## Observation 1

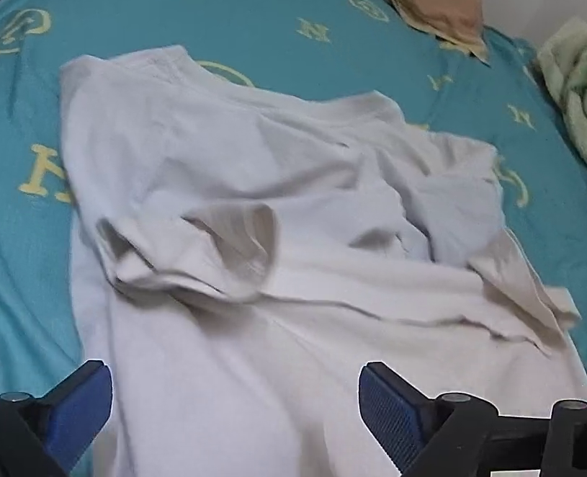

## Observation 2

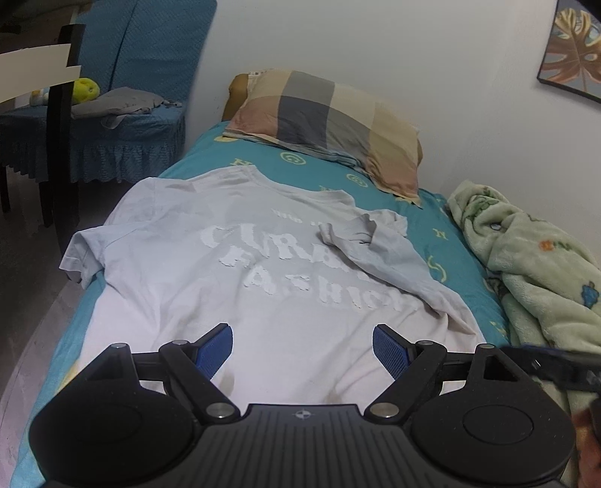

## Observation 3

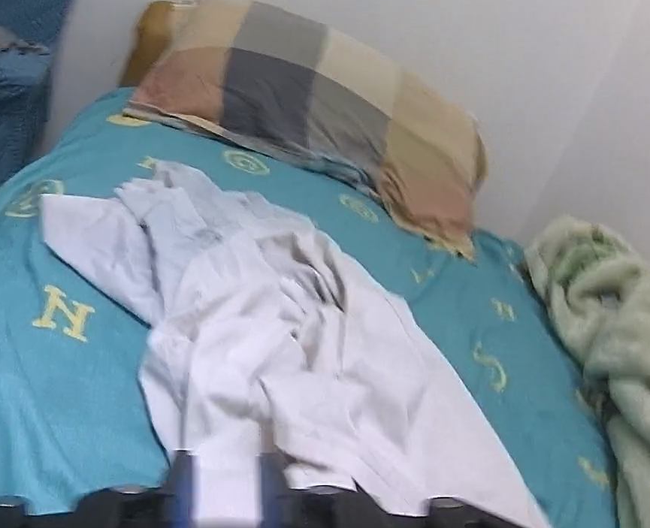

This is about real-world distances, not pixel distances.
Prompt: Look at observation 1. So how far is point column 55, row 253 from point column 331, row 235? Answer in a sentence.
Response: The straight-line distance between point column 55, row 253 and point column 331, row 235 is 0.153 metres.

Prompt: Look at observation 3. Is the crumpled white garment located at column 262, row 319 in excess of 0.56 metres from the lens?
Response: no

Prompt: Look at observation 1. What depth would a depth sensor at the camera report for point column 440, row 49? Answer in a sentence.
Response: Seen from the camera, point column 440, row 49 lies at a depth of 0.820 metres.

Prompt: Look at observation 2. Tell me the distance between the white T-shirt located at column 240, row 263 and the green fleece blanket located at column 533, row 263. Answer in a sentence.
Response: The actual distance between the white T-shirt located at column 240, row 263 and the green fleece blanket located at column 533, row 263 is close to 0.566 metres.

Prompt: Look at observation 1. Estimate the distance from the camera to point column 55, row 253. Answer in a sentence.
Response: The z-distance from the camera to point column 55, row 253 is 0.267 metres.

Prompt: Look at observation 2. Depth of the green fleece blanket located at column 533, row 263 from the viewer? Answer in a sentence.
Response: Relative to the camera, the green fleece blanket located at column 533, row 263 sits at a depth of 0.439 metres.

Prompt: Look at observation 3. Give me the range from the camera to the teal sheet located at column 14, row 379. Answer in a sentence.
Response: From the lens, the teal sheet located at column 14, row 379 is about 0.281 metres away.

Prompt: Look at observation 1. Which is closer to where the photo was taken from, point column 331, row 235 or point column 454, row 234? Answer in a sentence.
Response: Weighing point column 331, row 235 against point column 454, row 234 for camera distance, the nearer is point column 331, row 235.

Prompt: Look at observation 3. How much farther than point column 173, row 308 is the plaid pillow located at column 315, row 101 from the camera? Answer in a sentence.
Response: Relative to point column 173, row 308, the plaid pillow located at column 315, row 101 is further back by 0.642 metres.

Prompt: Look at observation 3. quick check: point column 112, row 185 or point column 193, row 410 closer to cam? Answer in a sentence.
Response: Looking at point column 112, row 185 and point column 193, row 410, what sits nearer the lens is point column 193, row 410.

